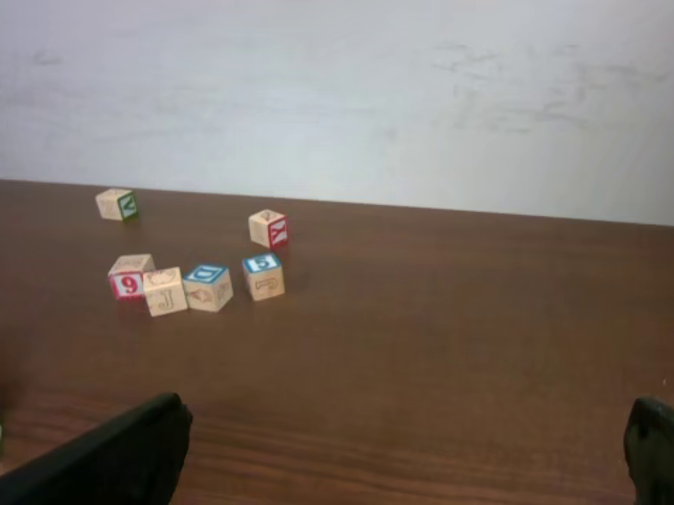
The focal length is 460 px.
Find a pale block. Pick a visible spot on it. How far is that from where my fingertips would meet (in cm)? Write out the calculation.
Where the fingertips would meet: pixel (403, 418), depth ≈ 9.5 cm
Pale block: pixel (163, 286), depth ≈ 39.4 cm
Ahead = object depth - fingertip depth = 39.4 - 9.5 = 29.9 cm
Right of the fingertips ≈ -20.9 cm
Down from the fingertips ≈ -0.4 cm
Straight-line distance = sqrt(ahead^2 + right^2 + down^2) = sqrt(29.9^2 + (-20.9)^2 + (-0.4)^2) = 36.5 cm
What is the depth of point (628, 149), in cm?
56.4
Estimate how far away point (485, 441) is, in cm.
29.7
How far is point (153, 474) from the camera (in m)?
0.083
